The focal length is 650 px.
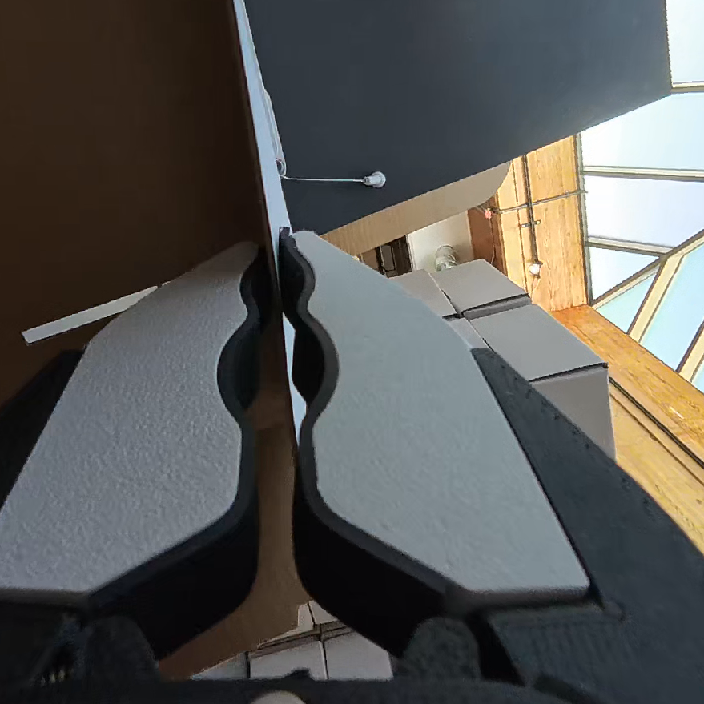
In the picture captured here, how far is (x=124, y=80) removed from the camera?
13.8 centimetres

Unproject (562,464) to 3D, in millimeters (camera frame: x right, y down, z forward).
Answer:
(24, 12, 83)

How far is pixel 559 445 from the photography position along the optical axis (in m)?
0.085

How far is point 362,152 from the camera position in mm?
420

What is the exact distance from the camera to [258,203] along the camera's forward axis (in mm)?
128

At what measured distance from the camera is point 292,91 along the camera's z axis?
14.77 inches

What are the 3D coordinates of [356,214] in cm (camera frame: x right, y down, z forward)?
(0.0, -9.7, 43.0)

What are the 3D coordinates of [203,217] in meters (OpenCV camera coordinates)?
(-0.039, -0.035, 0.156)

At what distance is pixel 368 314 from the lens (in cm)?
10.4

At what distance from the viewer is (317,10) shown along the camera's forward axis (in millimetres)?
373

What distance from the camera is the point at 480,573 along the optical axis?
0.071 metres

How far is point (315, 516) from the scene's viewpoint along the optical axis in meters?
0.074
